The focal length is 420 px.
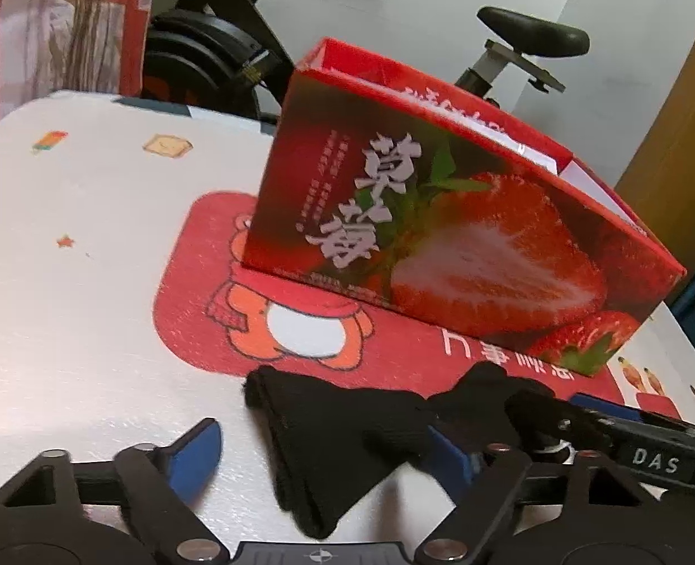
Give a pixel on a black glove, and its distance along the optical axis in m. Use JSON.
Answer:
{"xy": [335, 443], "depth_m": 0.176}

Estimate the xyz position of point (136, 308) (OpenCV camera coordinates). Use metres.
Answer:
(-0.111, 0.012, 0.200)

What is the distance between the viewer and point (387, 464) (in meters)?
0.183

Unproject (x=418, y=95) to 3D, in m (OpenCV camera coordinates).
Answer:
(0.073, -0.189, 0.390)

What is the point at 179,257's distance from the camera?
9.53 inches

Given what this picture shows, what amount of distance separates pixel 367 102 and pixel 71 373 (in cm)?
19.1

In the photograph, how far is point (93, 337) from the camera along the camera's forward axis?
0.581ft

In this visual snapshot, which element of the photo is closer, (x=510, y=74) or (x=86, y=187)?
(x=86, y=187)

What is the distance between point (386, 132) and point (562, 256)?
135 mm

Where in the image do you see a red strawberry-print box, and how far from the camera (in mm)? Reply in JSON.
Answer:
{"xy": [441, 242], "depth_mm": 240}

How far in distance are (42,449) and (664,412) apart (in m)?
0.503

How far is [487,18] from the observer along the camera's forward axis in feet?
2.329

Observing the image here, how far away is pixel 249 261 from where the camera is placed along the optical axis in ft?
0.832

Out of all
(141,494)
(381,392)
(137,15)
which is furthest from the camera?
(137,15)

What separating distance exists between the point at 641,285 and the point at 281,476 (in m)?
0.272

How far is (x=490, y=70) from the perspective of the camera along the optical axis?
30.44 inches

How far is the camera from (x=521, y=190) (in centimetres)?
21.8

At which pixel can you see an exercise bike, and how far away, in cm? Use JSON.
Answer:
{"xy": [229, 52], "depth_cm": 71.0}

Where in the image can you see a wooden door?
(693, 91)

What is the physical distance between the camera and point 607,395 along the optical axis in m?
0.307

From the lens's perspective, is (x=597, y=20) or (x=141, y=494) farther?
(x=597, y=20)

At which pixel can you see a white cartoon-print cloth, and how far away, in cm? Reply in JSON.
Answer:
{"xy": [22, 298], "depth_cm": 17.3}
